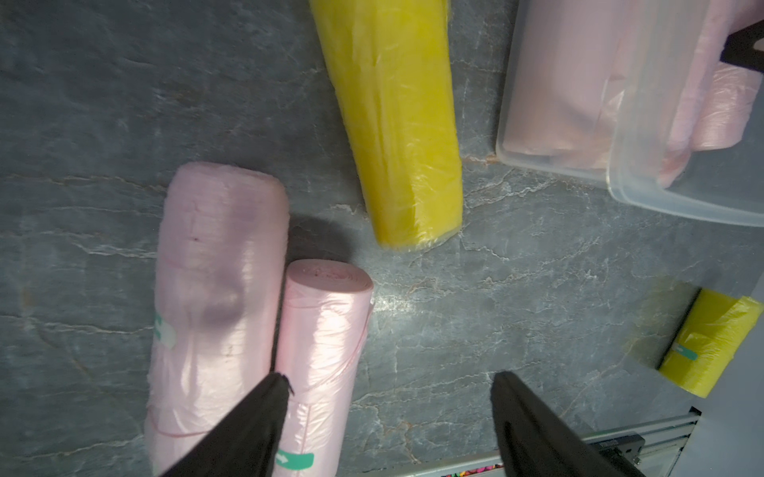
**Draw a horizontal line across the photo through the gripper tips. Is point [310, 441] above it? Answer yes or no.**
No

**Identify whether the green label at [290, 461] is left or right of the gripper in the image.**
Left

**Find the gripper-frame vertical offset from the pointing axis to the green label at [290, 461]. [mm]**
82 millimeters down

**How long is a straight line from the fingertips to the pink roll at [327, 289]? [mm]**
52 millimeters

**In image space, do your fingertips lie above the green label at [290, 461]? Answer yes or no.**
Yes

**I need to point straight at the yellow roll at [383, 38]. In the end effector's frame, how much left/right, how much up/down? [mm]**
1 millimeter left / 104 millimeters up

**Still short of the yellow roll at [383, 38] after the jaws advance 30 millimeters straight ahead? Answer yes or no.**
Yes

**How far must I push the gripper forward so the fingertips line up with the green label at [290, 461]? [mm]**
16 millimeters

